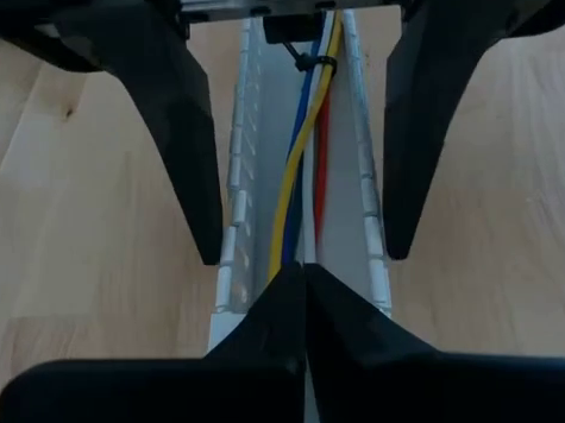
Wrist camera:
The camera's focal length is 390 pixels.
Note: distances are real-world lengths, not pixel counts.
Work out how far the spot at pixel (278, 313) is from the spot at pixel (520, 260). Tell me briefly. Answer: Roughly 12.0 cm.
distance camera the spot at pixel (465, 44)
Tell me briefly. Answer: Maybe 10.2 cm.
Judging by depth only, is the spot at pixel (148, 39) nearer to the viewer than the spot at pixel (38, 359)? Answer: Yes.
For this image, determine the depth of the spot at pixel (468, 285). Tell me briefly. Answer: It's about 15.1 cm away.
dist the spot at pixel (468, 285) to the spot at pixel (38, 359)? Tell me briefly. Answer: Roughly 18.1 cm in a straight line.
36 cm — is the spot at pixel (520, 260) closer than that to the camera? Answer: Yes.
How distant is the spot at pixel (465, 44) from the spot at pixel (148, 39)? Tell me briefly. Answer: 8.2 cm
